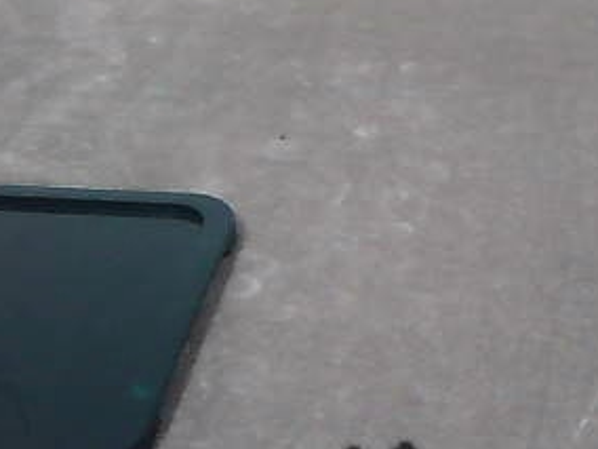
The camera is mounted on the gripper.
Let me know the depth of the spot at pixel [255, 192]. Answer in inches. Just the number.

16.5

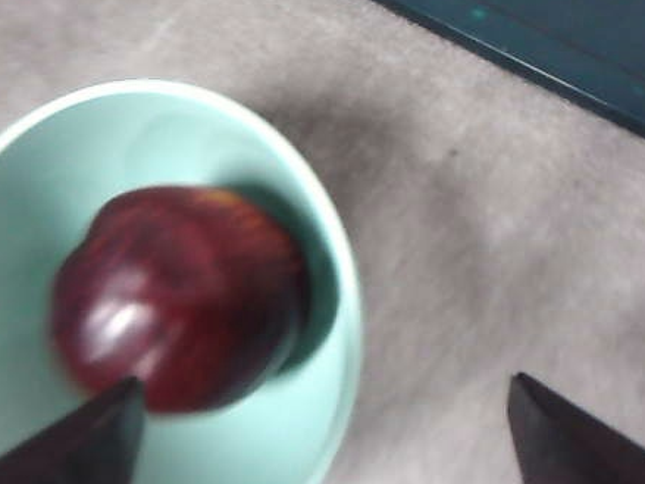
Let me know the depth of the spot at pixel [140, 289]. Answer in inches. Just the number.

5.9

